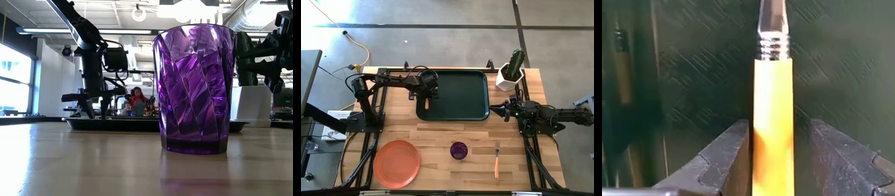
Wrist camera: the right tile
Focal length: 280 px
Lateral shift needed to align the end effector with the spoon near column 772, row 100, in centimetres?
left: 0.5 cm
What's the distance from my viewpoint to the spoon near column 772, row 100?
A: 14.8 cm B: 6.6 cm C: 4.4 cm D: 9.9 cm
D
